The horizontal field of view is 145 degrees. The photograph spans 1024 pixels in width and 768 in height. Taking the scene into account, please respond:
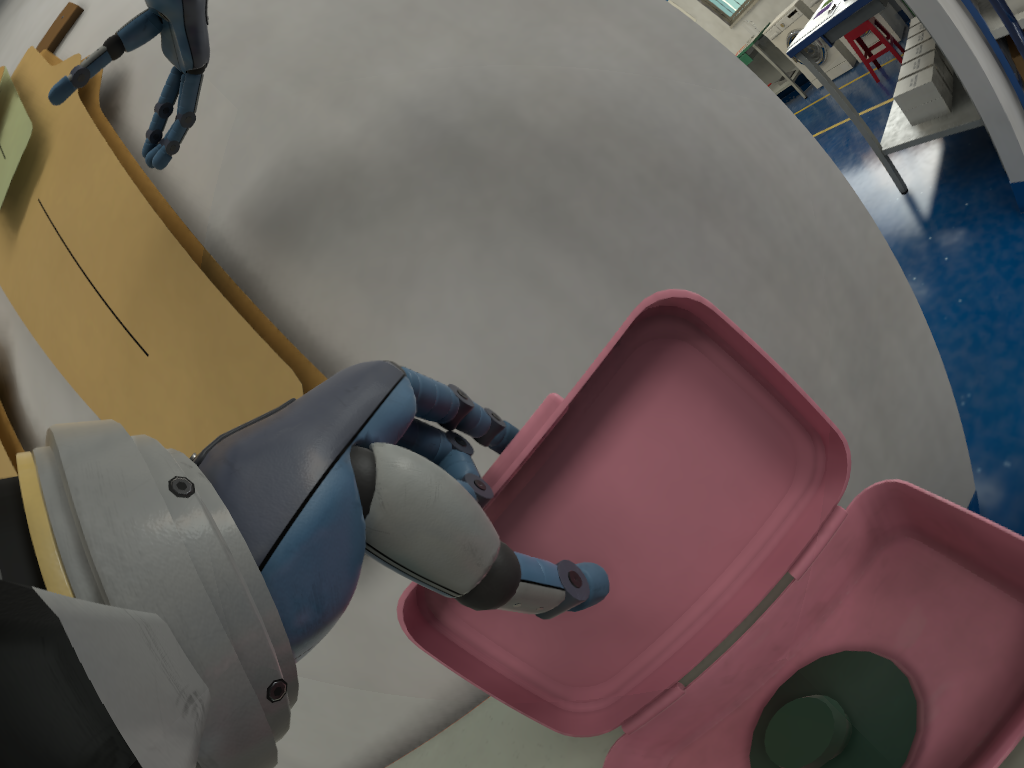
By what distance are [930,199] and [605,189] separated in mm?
1960

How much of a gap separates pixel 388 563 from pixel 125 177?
37.1cm

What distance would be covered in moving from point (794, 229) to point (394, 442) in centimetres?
40.5

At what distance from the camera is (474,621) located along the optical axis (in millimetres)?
192

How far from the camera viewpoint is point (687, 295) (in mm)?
152

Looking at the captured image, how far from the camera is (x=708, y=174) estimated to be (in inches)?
11.64

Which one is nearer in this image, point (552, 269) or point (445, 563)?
point (445, 563)

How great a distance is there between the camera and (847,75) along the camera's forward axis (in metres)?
2.132

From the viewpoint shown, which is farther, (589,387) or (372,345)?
(372,345)

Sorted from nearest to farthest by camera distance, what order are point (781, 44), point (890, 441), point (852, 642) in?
1. point (852, 642)
2. point (890, 441)
3. point (781, 44)

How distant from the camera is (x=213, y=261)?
23.7 cm

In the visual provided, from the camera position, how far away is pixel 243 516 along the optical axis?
0.050 metres

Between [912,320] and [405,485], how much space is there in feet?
1.996

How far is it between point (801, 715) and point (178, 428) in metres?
0.383

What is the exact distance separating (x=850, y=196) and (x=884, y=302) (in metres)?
0.131

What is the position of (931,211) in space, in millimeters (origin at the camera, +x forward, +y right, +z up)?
(924, 1754, 721)

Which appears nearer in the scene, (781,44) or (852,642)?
(852,642)

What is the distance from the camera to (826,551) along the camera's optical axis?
0.140 metres

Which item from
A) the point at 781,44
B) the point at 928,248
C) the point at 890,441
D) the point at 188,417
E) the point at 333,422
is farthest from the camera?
the point at 781,44

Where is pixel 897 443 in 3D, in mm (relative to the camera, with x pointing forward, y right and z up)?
(361, 511, -79)

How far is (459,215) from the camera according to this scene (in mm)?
287

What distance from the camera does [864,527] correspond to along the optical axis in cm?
13.8

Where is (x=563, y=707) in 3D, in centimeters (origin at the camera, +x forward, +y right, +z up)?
(17.9, 2.9, -18.5)
